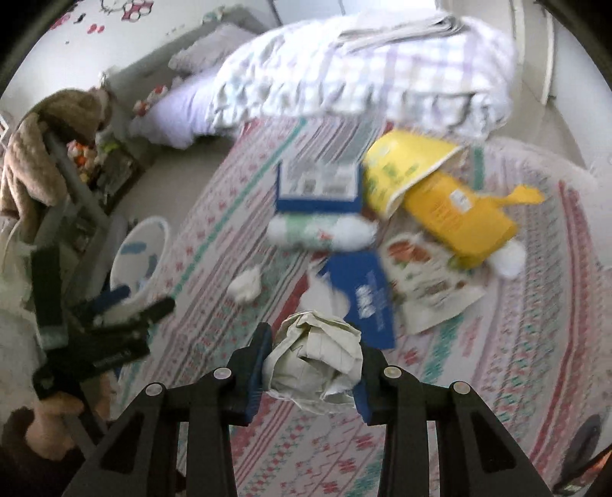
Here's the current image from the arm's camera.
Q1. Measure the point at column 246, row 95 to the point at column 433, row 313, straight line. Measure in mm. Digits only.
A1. 524

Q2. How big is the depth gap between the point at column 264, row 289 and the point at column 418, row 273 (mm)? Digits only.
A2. 40

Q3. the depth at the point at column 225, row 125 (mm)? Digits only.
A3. 487

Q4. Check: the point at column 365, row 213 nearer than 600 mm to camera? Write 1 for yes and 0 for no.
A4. 1

